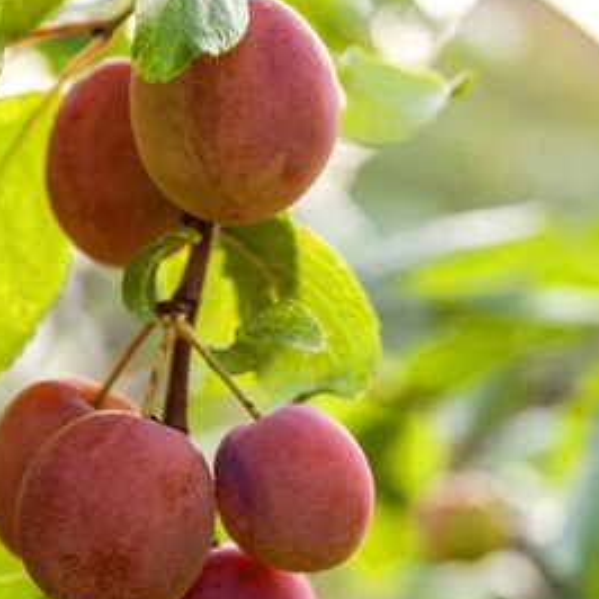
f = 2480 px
The distance from the thin twig located at <188, 314> to the plum cluster located at <149, 474> is 0.032 meters.
A straight line from the plum located at <242, 120> to the surface at <219, 174> would be 0.010 meters long.
The estimated depth of the surface at <113, 174> from the camera is 0.451 meters.
The distance between the camera and the plum cluster located at <149, 474> comes out to 0.413 meters.
